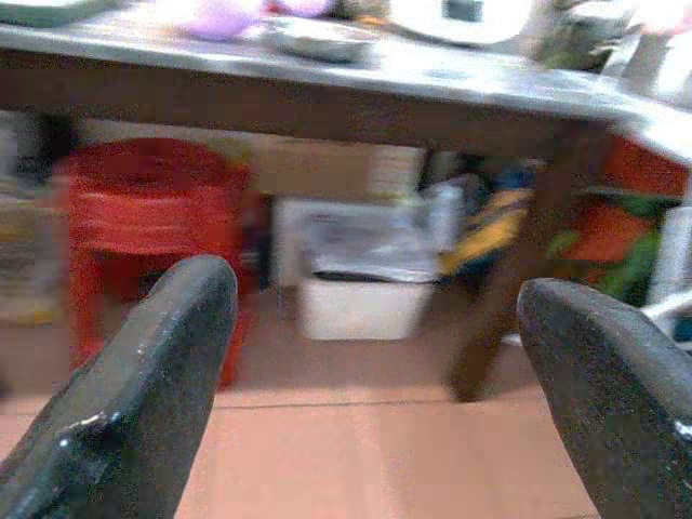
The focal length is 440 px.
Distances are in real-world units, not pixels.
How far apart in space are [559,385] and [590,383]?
0.010m

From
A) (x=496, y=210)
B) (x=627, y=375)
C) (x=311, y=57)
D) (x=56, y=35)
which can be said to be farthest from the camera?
(x=496, y=210)

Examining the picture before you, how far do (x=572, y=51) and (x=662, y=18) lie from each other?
0.788 ft

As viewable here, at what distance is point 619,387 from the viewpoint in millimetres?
68

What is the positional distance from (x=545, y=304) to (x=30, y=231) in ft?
3.673

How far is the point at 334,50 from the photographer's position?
1.869 feet

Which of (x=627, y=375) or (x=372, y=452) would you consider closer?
(x=627, y=375)

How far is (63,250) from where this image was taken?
987 mm

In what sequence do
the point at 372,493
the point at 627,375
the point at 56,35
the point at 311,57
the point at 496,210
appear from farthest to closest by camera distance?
1. the point at 496,210
2. the point at 372,493
3. the point at 311,57
4. the point at 56,35
5. the point at 627,375

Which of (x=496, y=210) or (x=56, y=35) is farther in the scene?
(x=496, y=210)

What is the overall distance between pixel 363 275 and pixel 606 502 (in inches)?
38.12

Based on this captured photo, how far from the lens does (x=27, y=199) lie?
909mm

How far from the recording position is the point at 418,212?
123.5cm

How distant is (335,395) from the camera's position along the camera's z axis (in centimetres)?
104.6

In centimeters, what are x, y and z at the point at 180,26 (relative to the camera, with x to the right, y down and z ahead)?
(-22.9, -32.0, 59.4)

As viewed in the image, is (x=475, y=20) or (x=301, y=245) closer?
(x=475, y=20)

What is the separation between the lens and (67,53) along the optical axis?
0.496 meters

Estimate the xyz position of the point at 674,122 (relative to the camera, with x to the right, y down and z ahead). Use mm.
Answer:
(486, -210, 658)

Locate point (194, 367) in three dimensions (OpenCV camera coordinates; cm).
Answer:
(-2.7, 1.8, 7.6)

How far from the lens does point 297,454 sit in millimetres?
913

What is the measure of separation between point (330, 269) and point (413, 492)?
0.493 metres

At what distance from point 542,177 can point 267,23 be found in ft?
1.699

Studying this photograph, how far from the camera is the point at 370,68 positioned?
0.589 metres
